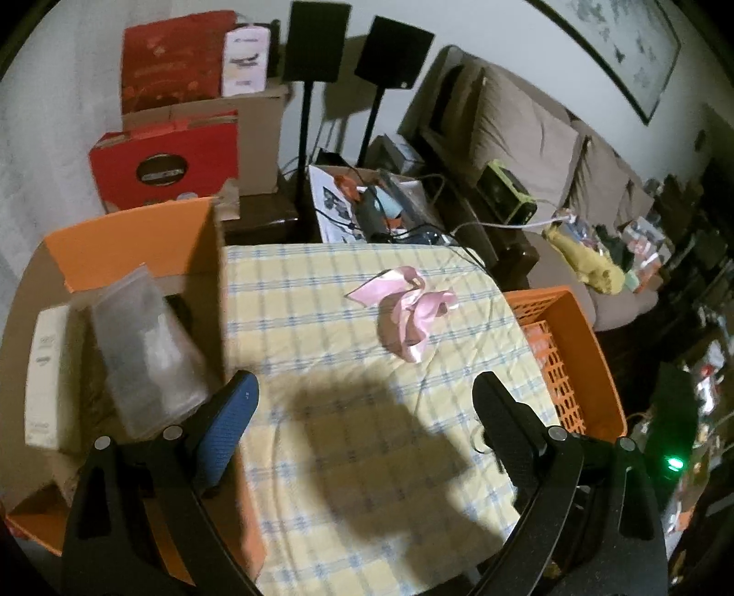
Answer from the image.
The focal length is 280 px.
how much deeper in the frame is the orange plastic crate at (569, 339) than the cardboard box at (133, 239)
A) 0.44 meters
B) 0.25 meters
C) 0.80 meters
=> B) 0.25 meters
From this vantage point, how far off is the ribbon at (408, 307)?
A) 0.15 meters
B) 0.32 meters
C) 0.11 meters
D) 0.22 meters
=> B) 0.32 meters
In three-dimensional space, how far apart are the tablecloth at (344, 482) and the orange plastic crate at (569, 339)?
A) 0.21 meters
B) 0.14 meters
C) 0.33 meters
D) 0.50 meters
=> D) 0.50 meters
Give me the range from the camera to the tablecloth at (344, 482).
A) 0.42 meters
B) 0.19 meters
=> B) 0.19 meters
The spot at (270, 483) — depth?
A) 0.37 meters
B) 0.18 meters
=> B) 0.18 meters
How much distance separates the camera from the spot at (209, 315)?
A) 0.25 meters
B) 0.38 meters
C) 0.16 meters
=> A) 0.25 meters
